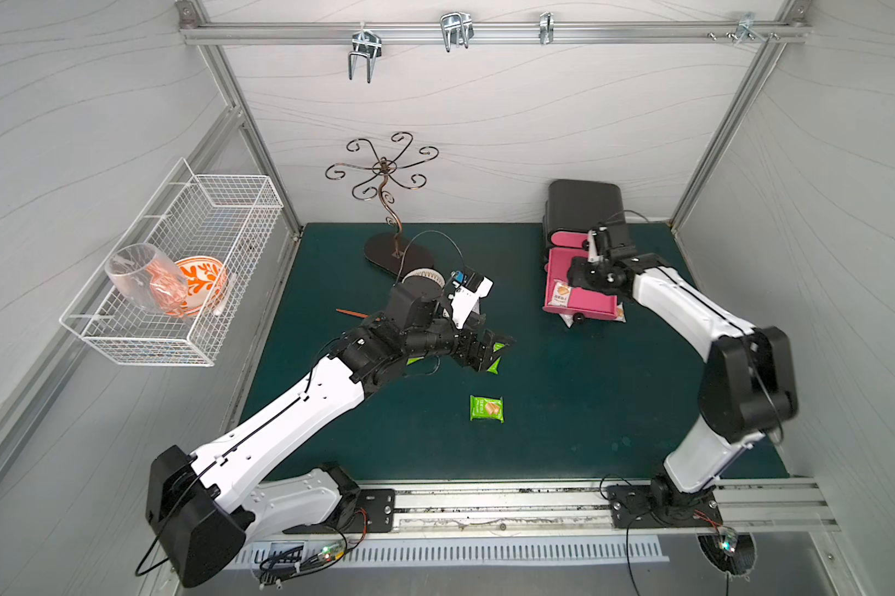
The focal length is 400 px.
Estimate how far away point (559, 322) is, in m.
1.018
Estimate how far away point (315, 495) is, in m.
0.591
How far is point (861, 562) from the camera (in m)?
0.707
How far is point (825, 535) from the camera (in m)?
0.729
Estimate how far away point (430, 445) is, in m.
0.832
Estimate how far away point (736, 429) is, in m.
0.476
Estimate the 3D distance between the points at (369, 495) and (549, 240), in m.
0.686
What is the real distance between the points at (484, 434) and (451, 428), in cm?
7.1
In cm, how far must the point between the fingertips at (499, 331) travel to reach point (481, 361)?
10.2
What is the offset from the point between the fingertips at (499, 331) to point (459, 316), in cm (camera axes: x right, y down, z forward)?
-6.7, -3.6, -7.6
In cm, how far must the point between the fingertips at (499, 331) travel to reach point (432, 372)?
13.9
